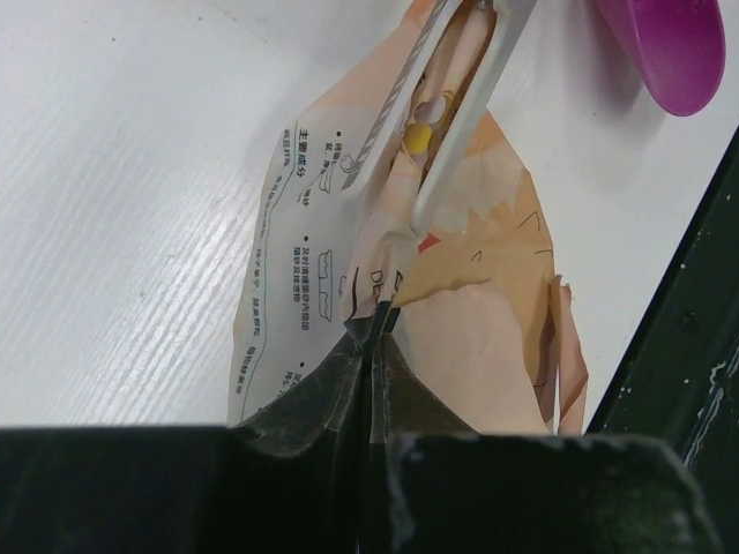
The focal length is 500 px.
Now determine: the surface at <7, 461> or the bag at <472, 335>, which is farther from the camera? -> The bag at <472, 335>
Now determine: the surface at <158, 407> or the surface at <633, 396>, which is farther from the camera? -> The surface at <633, 396>
Now determine: the surface at <731, 83> or the surface at <278, 47>, which is farther from the camera? -> The surface at <731, 83>
